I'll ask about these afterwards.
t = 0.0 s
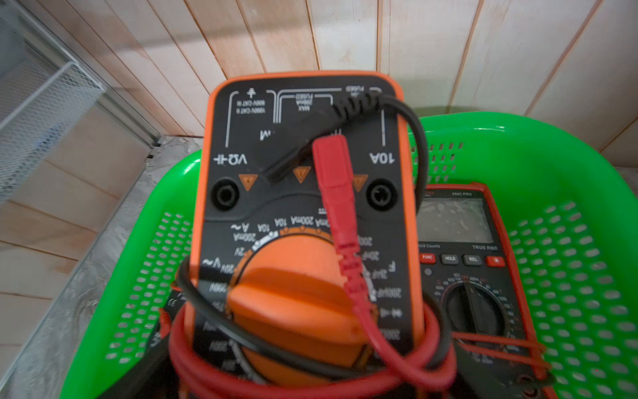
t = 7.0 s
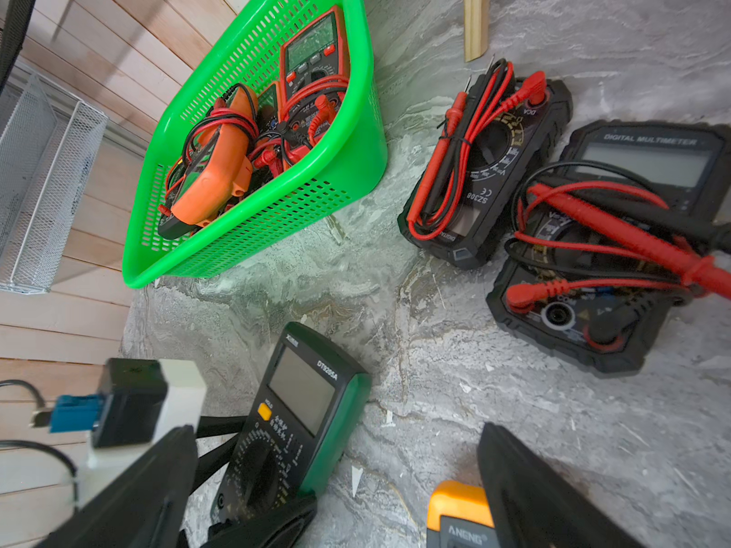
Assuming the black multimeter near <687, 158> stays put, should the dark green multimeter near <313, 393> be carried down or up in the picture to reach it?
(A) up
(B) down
(A)
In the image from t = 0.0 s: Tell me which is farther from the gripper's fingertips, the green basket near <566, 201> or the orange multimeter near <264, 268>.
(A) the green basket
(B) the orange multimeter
(A)
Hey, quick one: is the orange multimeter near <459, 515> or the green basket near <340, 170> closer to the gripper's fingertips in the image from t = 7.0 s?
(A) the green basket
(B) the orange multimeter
(B)
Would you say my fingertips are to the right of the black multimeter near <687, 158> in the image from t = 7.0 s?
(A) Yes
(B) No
(B)
